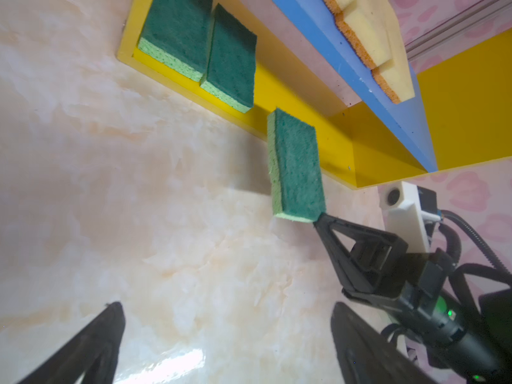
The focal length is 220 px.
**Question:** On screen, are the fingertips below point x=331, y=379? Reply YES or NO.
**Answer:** NO.

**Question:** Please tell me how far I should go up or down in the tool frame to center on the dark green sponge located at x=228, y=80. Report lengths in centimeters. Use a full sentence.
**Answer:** In the end effector's frame, the vertical correction needed to align with the dark green sponge located at x=228, y=80 is 8.3 centimeters up.

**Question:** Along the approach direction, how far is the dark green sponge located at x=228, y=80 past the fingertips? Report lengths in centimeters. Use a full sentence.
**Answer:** Ignoring sideways offset, the dark green sponge located at x=228, y=80 is ahead of the fingertips along the tool axis by 23.0 centimeters.

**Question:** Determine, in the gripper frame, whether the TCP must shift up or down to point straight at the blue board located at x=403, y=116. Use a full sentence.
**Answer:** In the gripper's frame, the vertical direction toward the blue board located at x=403, y=116 is up.

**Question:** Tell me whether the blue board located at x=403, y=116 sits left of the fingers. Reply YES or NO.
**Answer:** NO.

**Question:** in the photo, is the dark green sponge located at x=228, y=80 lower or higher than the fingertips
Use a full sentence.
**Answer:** The dark green sponge located at x=228, y=80 is higher in the photo.

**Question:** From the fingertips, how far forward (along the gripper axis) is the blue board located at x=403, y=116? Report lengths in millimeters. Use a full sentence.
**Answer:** For the fingertips to be even with the blue board located at x=403, y=116, the arm must advance 245 millimeters.

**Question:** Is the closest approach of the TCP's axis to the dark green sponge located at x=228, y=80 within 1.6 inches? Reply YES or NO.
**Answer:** NO.

